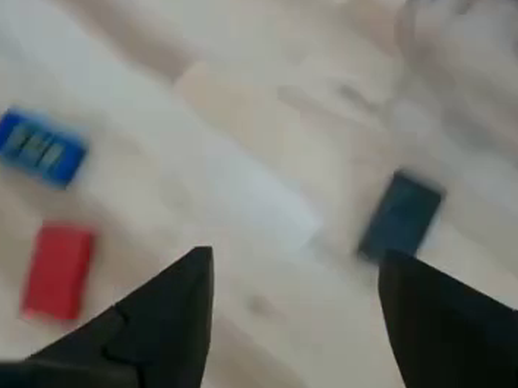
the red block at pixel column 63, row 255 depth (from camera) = 31 cm
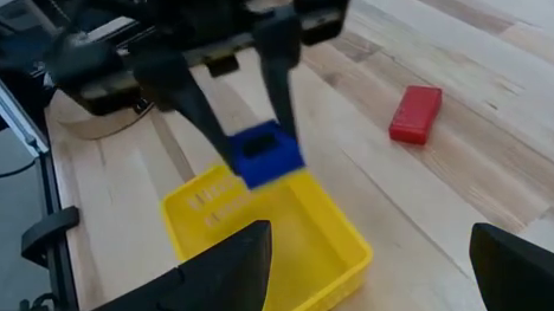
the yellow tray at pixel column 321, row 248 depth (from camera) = 32 cm
